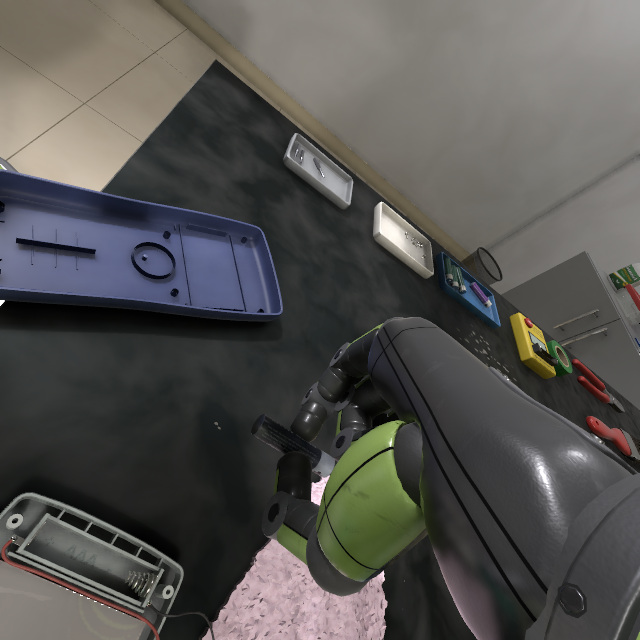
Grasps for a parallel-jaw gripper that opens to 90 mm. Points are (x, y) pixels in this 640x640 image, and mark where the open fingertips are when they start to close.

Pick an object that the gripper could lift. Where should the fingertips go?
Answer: [[278, 140], [330, 184]]

